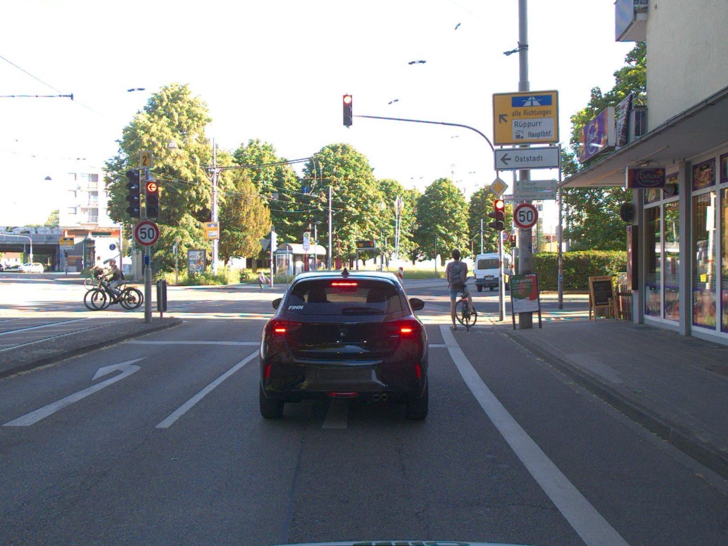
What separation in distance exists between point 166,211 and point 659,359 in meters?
53.9

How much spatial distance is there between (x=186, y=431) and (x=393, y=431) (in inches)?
75.3

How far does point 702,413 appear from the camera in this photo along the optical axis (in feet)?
23.2

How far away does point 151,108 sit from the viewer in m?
60.6

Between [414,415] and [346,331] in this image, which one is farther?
[414,415]

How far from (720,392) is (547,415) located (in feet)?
6.38

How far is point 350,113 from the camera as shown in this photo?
20.6 meters

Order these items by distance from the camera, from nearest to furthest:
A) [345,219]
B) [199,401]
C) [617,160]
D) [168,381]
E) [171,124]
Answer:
[199,401] → [168,381] → [617,160] → [171,124] → [345,219]

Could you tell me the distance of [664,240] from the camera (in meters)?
15.2

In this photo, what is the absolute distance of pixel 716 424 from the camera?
654 centimetres

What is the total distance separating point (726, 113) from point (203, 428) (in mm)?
7617

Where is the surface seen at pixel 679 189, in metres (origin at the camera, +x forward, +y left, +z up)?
(14.34, -6.18, 1.57)

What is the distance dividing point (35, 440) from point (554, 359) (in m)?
7.77

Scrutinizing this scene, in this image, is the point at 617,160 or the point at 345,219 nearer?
the point at 617,160

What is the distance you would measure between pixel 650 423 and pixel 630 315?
11.9m

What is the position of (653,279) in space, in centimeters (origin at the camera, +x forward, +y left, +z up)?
(1667, -660, -14)

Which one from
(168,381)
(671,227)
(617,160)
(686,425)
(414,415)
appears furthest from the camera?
(671,227)

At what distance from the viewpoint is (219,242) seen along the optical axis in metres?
64.4

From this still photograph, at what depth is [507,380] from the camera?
9863mm

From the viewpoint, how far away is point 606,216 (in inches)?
1572

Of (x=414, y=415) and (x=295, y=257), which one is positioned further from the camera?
(x=295, y=257)

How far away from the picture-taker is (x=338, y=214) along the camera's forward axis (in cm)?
7464

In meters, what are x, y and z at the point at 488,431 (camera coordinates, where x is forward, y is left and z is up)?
(6.90, -1.17, -1.42)
